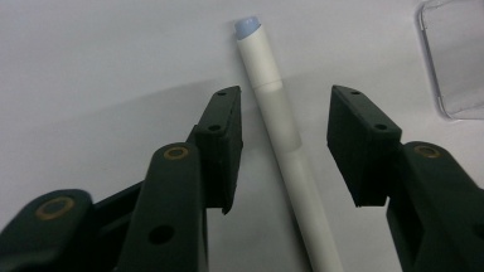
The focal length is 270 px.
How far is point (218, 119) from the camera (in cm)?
8.2
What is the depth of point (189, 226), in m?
0.053
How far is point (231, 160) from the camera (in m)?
0.082
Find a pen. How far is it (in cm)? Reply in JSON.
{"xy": [277, 126], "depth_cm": 11.9}
